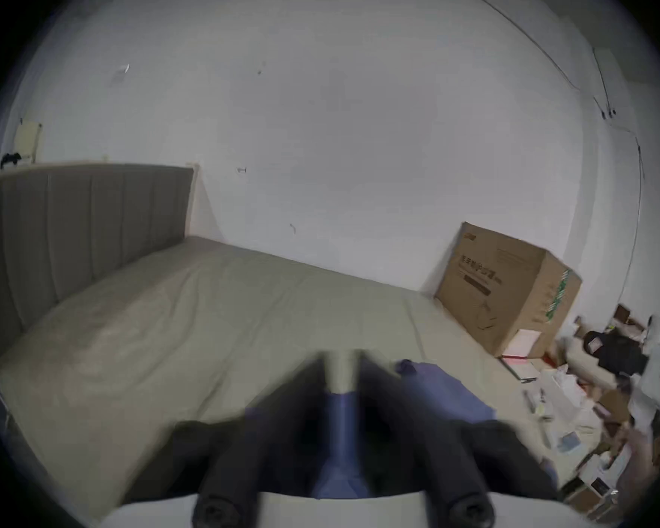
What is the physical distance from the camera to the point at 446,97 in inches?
33.12

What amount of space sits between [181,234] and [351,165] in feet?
3.098

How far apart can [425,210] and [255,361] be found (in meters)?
1.052

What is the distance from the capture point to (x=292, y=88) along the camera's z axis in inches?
32.82

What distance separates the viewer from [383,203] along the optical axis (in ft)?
3.406

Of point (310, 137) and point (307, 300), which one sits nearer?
point (307, 300)

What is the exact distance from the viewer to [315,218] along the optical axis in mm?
1054

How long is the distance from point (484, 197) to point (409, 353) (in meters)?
1.063

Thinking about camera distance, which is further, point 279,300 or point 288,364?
point 279,300

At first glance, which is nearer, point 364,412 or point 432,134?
point 364,412

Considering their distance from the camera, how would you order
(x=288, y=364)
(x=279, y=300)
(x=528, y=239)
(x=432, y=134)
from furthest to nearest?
(x=528, y=239) > (x=432, y=134) > (x=279, y=300) > (x=288, y=364)

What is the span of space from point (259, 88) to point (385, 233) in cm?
102.8

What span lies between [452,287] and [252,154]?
1.292 meters

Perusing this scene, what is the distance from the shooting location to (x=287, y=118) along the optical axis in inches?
35.03

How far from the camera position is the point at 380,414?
0.063m

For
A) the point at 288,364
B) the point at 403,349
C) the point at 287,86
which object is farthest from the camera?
the point at 287,86

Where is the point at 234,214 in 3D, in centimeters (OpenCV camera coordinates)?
(-50.0, -25.7, 103.3)

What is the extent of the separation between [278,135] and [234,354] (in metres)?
0.974

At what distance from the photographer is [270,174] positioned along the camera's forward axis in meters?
0.978

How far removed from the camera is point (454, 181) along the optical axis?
1001 millimetres

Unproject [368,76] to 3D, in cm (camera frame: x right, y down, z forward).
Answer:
(18.3, -97.6, 81.7)

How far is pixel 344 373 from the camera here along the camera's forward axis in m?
0.459

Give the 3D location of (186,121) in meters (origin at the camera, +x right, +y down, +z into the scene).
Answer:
(-0.810, -0.790, 0.841)
